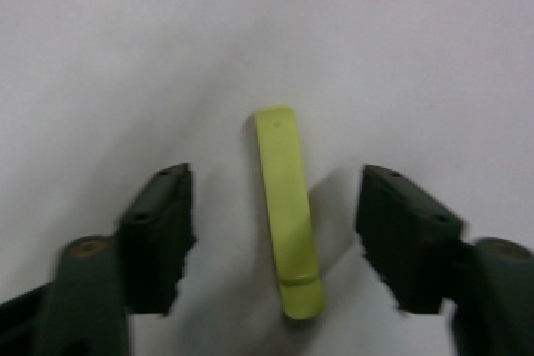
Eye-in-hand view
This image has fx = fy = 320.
<question>The yellow-green strip, length end to end? Reply in plain English.</question>
<answer>In the real world, the longest dimension of the yellow-green strip is about 7 cm.</answer>
<question>Is the yellow-green strip more than 2.5 cm in width? Return a boolean.</question>
<answer>false</answer>
